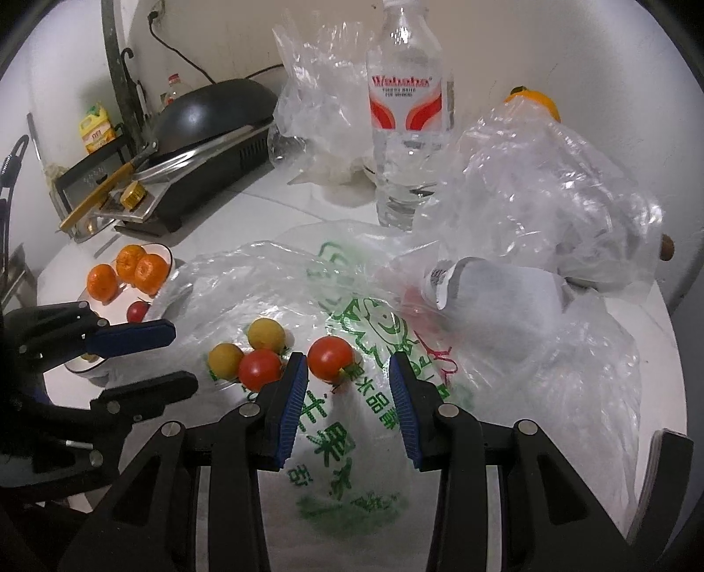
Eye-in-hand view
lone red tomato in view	Y
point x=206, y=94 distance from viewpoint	0.342 metres
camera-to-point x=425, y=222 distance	0.156 metres
